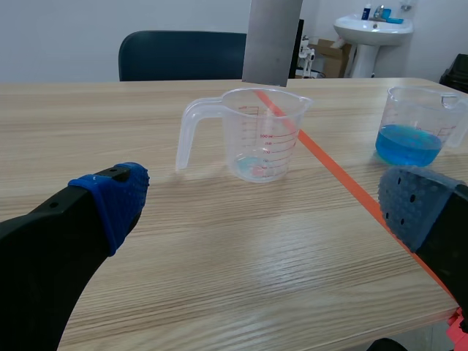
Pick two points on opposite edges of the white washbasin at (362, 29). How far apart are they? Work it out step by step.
Physical size: about 55.6 cm
Opposite edges: (334, 27), (409, 34)
Apparent size = sqrt((409 - 334)^2 + (34 - 27)^2) = 75 px
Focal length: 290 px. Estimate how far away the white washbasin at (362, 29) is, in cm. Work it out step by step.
Distance from the camera = focal length * physical size / apparent size = 290 * 55.6 / 75 = 215.0 cm
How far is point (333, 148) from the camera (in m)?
0.423
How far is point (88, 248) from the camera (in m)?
0.080
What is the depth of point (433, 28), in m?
2.196
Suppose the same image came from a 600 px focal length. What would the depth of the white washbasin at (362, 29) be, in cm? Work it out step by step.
Distance from the camera = focal length * physical size / apparent size = 600 * 55.6 / 75 = 444.8 cm
